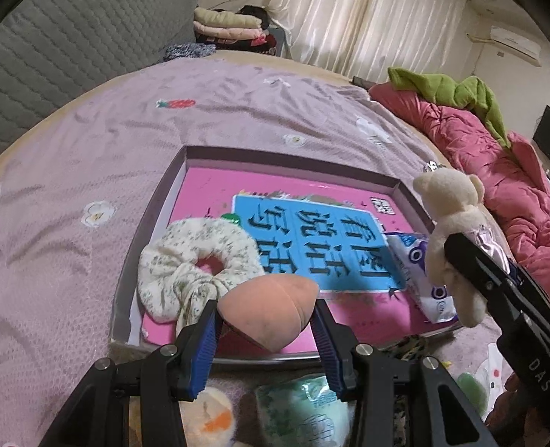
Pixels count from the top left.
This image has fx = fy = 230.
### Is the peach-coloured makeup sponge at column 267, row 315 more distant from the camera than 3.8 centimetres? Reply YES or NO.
YES

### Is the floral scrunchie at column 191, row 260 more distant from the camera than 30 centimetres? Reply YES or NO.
NO

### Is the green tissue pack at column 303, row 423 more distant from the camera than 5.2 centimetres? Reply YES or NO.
YES

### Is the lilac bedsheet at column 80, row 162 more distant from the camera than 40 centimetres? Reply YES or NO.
NO

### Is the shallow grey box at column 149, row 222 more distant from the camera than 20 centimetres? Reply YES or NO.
NO

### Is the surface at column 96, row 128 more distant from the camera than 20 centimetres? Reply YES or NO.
YES

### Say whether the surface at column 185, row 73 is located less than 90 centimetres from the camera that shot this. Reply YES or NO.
YES

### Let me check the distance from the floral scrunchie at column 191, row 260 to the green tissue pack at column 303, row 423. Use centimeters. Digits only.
11.7

